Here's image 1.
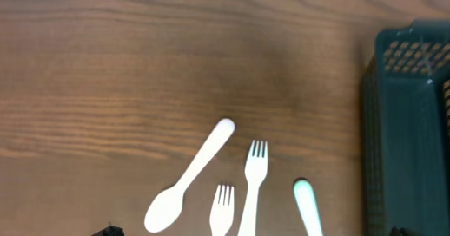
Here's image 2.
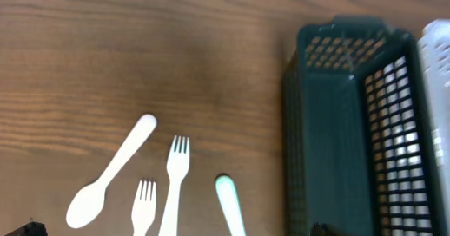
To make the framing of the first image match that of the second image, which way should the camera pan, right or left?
Right
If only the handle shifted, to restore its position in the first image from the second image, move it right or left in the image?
Right
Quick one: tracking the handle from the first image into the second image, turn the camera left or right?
Left
